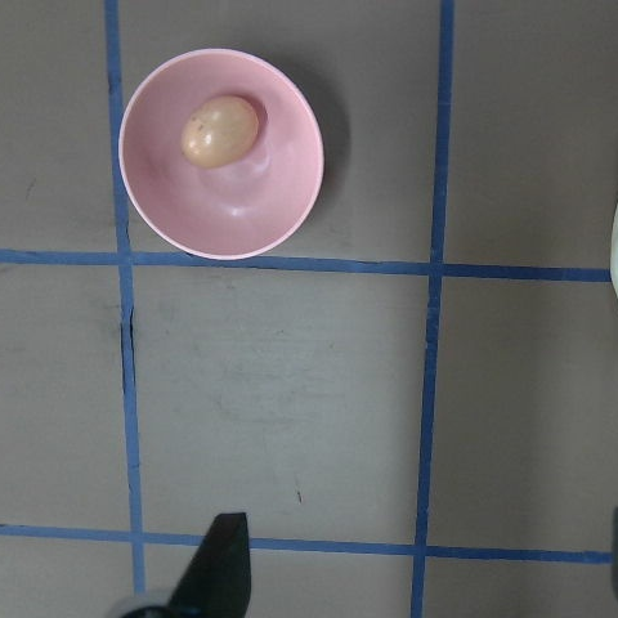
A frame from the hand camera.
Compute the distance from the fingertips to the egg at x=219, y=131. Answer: 338 mm
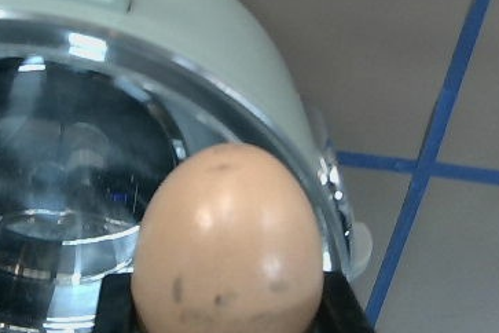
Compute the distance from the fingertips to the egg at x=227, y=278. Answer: 35 mm
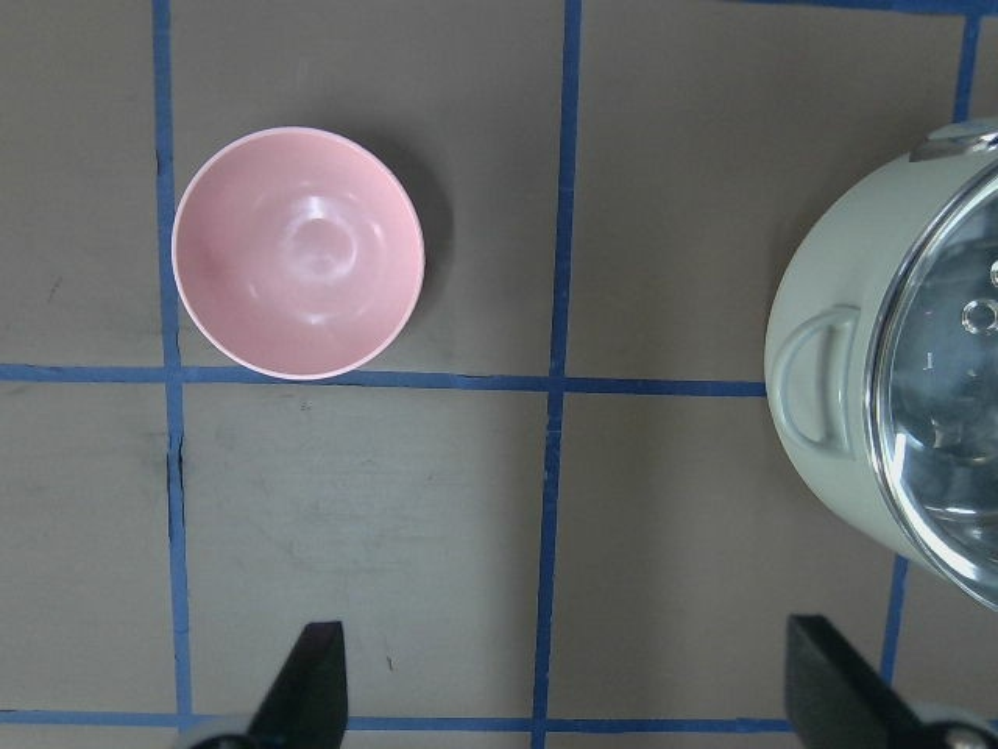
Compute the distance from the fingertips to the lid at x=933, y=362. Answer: 365 mm
